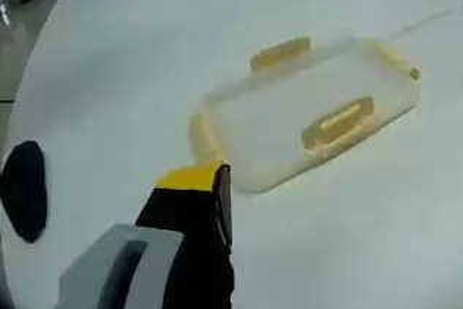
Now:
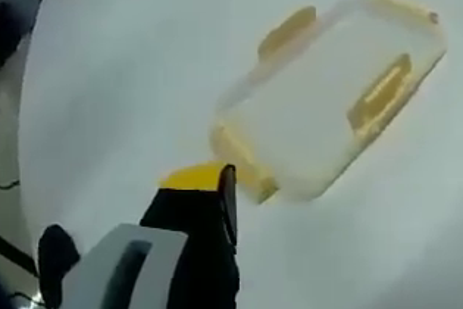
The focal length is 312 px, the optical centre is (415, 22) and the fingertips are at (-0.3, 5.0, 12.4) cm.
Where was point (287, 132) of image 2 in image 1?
[252, 136]
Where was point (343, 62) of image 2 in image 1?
[319, 92]
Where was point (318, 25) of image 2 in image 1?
[310, 57]
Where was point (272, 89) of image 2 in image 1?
[254, 99]
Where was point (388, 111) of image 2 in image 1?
[342, 142]
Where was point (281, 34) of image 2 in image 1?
[273, 54]
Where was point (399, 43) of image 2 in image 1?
[369, 87]
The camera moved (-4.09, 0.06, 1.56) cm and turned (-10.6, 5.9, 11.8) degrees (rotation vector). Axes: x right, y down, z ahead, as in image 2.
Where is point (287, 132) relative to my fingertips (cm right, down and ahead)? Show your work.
Same point in image 1: (252, 136)
Lens distortion: too large to triangulate
Estimated depth ~ 18.5 cm
Right of the camera ~ -8.5 cm
Down from the camera ~ 7.3 cm
From the fingertips = (right, down, depth) - fingertips = (-8.5, 7.3, 18.5) - (-0.3, 5.0, 12.4) = (-8.2, 2.3, 6.1) cm
Between the fingers? no
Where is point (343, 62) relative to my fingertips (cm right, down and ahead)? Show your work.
Same point in image 1: (319, 92)
Lens distortion: small
Without the rotation = (319, 92) rotated by (10.6, -5.9, -11.8) degrees = (297, 56)
Parallax in x = 297 - 343 = -46 px
Pixels from centre = 297 - 415 = -118 px
Depth = (focal length * move right - pixels from centre * move ahead) / parallax = (312 * (-4.09) - (-118) * 1.56) / (-46) = (-1276.08 - (-184.08)) / (-46) = -1092 / (-46) = 23.7 cm
Right of the camera ~ -5.7 cm
Down from the camera ~ 3.2 cm
From the fingertips = (right, down, depth) - fingertips = (-5.7, 3.2, 23.7) - (-0.3, 5.0, 12.4) = (-5.4, -1.8, 11.3) cm
Between the fingers? no
